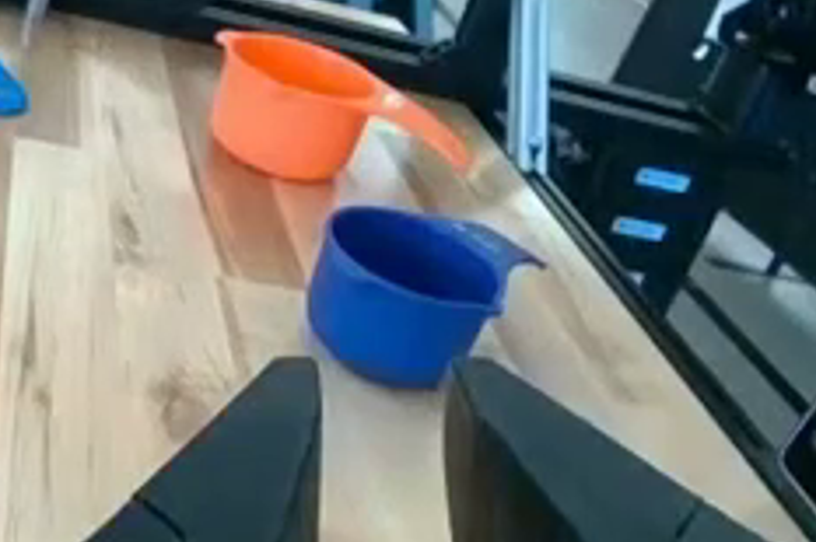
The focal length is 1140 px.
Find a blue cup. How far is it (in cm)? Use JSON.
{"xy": [379, 312], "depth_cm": 42.8}
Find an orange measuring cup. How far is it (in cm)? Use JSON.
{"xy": [302, 96], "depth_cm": 58.5}
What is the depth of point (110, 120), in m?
0.60
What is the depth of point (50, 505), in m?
0.34
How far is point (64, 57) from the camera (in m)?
0.66
